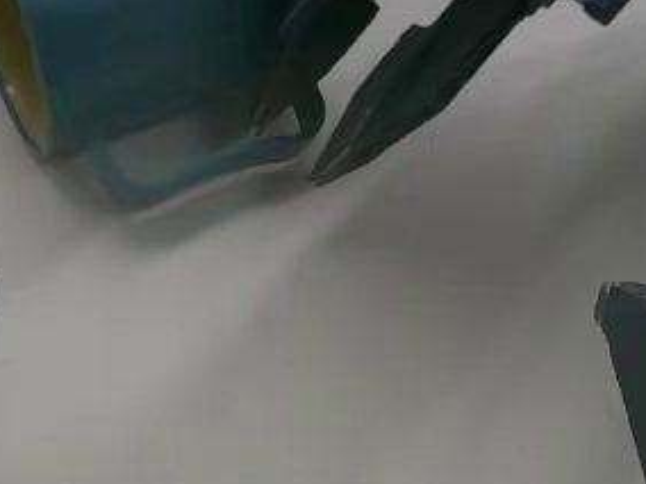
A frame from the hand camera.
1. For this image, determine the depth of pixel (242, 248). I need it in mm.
282 mm.
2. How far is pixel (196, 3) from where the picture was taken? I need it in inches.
10.1 in.
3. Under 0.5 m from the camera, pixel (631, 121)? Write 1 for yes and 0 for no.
1
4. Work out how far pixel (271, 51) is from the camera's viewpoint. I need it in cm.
27.4 cm.
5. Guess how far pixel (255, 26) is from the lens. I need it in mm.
270 mm.
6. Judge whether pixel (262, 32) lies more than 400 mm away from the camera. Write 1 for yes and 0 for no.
0
